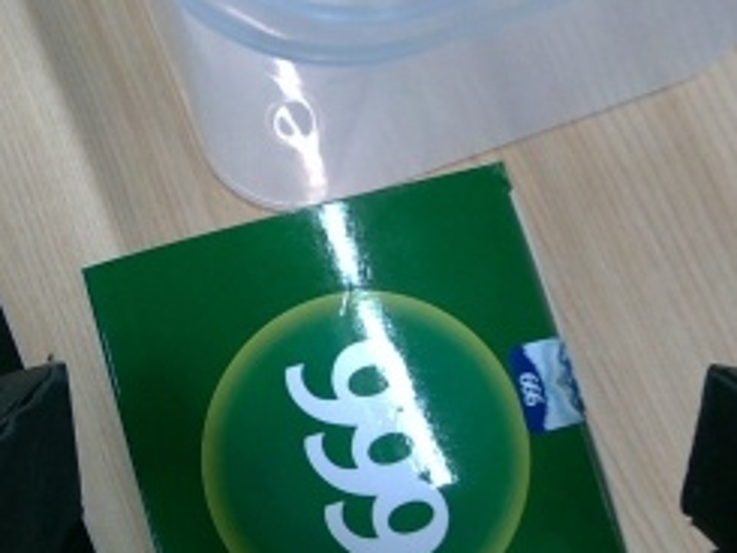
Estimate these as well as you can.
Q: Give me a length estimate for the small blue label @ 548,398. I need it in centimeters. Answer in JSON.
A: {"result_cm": 1.5}
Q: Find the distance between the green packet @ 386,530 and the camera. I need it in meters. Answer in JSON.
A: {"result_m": 0.108}
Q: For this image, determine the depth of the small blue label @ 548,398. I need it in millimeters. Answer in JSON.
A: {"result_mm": 113}
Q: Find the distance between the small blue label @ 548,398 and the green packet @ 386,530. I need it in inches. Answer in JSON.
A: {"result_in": 1.4}
